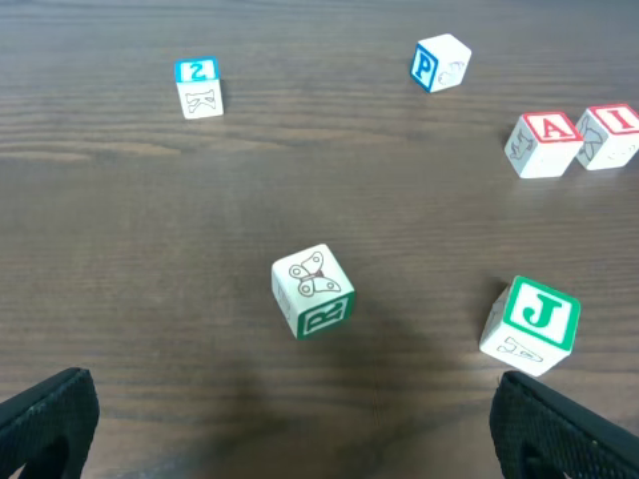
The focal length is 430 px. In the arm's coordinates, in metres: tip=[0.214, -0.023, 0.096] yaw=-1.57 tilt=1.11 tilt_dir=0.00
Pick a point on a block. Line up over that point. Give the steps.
Block: at (312, 286)
Going straight down, the gripper lands at: (285, 477)
Offset right in the picture ≈ 0.011 m
Offset up in the picture ≈ 0.074 m
Picture right, in the arm's axes = (cos(yaw), sin(yaw)) = (cos(-1.57), sin(-1.57)) = (0.001, -1.000)
Picture up, in the arm's axes = (-sin(yaw), cos(yaw)) = (1.000, 0.001)
Move = offset right × picture right + offset up × picture up = 0.011 × (0.001, -1.000) + 0.074 × (1.000, 0.001) = (0.074, -0.011) m
Target = tip + move = (0.214, -0.023) + (0.074, -0.011) = (0.288, -0.034) m
Length of the move = √(0.074² + (-0.011)²) = 0.075 m
Lined up to begin with (within 0.02 m)? 0.075 ≥ 0.02, so no
